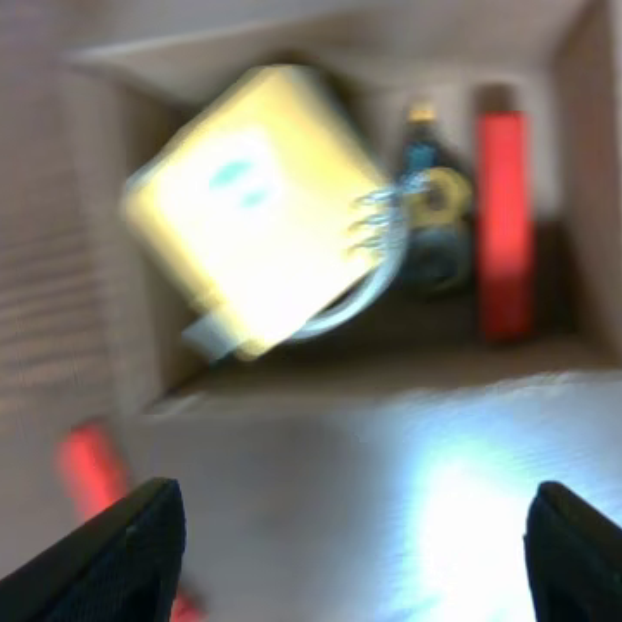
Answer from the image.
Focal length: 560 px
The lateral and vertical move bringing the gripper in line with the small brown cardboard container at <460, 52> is 0.048 m right and 0.066 m up.
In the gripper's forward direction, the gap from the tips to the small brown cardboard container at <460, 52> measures 0.202 m.
